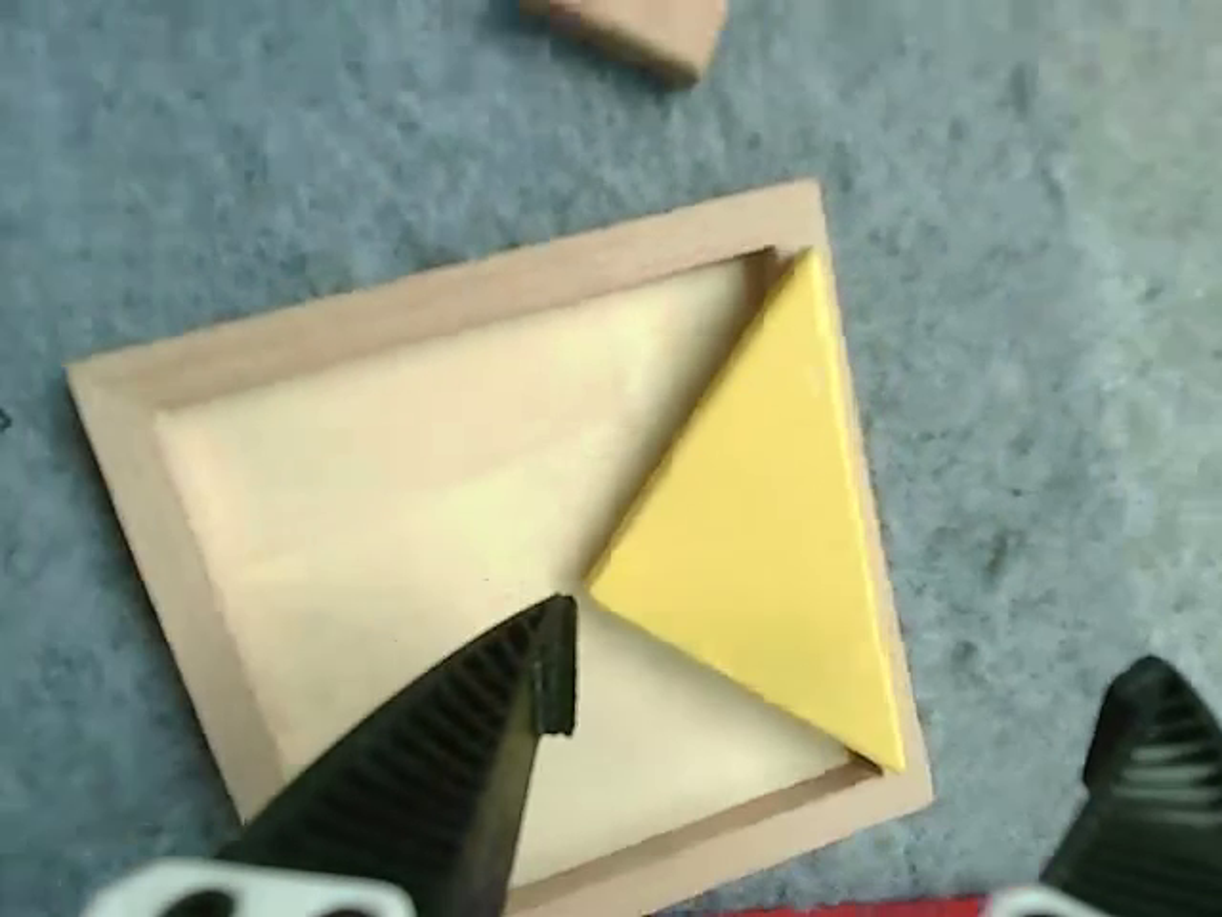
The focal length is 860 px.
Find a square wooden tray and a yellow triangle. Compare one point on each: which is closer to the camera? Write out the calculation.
Square wooden tray: at (134, 461), depth ≈ 13.2 cm
Yellow triangle: at (774, 518), depth ≈ 15.2 cm
Compare the depths: 13.2 < 15.2
Closer to the camera: square wooden tray
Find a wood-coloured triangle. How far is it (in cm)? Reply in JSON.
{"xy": [631, 29], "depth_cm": 13.3}
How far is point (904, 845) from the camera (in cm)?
18.0
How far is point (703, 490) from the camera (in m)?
0.15
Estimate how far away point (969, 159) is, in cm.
15.9
